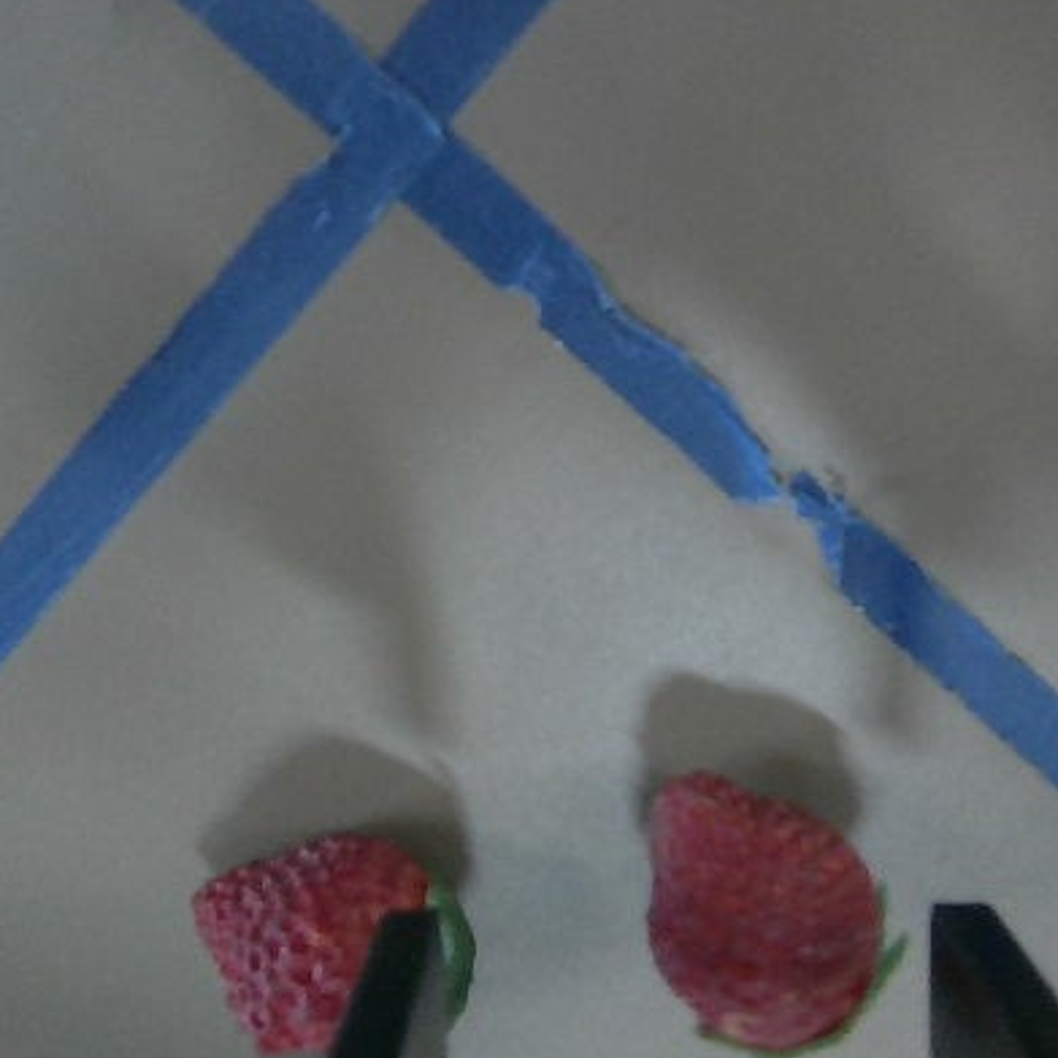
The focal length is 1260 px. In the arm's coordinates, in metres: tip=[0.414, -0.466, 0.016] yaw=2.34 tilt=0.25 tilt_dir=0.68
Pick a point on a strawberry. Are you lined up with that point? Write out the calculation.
Strawberry: at (767, 918)
Going straight down, the gripper lands at: (684, 970)
Offset right in the image: about 0.010 m
Offset up in the image: about 0.009 m
Image right, in the arm's axes = (cos(yaw), sin(yaw)) = (cos(2.34), sin(2.34)) = (-0.696, 0.718)
Image up, in the arm's axes = (-sin(yaw), cos(yaw)) = (-0.718, -0.696)
Move = offset right * image right + offset up * image up = 0.010 * (-0.696, 0.718) + 0.009 * (-0.718, -0.696) = (-0.013, 0.001) m
New position = tip + move = (0.414, -0.466) + (-0.013, 0.001) = (0.401, -0.465) m
Length of the move = sqrt((-0.013)^2 + 0.001^2) = 0.013 m
Lined up (within 0.02 m)? 0.013 < 0.02, so yes
